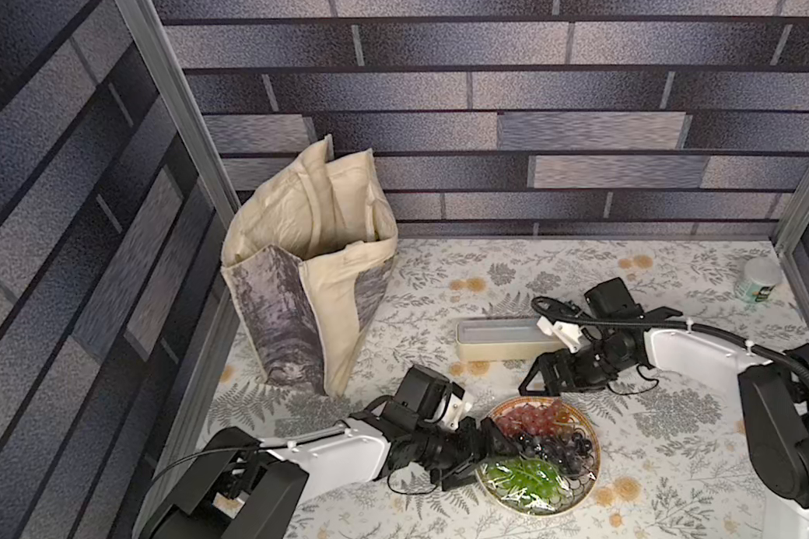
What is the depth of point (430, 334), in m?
1.081
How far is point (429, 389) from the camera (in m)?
0.750
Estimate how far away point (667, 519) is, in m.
0.861
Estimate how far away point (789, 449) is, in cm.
51.9
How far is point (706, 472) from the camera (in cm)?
90.9
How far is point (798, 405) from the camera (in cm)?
52.7
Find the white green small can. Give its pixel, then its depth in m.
(761, 275), 1.085 m
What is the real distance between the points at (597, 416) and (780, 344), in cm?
39.0
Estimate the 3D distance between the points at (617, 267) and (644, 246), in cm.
9.3
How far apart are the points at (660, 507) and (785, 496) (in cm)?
36.5
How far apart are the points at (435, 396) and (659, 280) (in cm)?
61.4
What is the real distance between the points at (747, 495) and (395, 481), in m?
0.555
